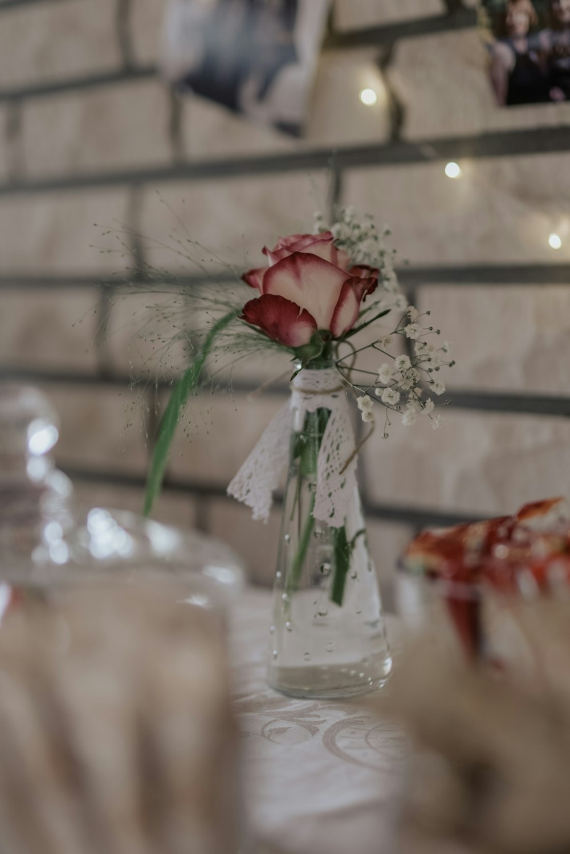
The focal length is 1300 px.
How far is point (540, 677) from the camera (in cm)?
41.8
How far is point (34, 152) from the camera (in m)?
0.886
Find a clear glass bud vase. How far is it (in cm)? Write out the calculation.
Position in the image: (324, 588)
Edge pixels: (306, 411), (334, 696)
Size in pixels = √((334 − 306)² + (696 − 411)²) = 286 px
Actual size ≈ 12.5 cm
Distance from the camera = focal length × actual size ÷ size in pixels = 1300 × 12.5 ÷ 286 = 56.8 cm
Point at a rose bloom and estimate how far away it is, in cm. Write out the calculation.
Position in the image: (306, 289)
Edge pixels: (243, 310), (374, 269)
Size in pixels = √((374 − 243)² + (310 − 269)²) = 137 px
Actual size ≈ 5.7 cm
Distance from the camera = focal length × actual size ÷ size in pixels = 1300 × 5.7 ÷ 137 = 54.1 cm
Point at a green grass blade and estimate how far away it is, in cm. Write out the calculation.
Position in the image: (176, 411)
Edge pixels: (143, 512), (228, 312)
Size in pixels = √((228 − 143)² + (512 − 312)²) = 217 px
Actual size ≈ 10.3 cm
Distance from the camera = focal length × actual size ÷ size in pixels = 1300 × 10.3 ÷ 217 = 61.7 cm
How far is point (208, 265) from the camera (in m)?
0.774
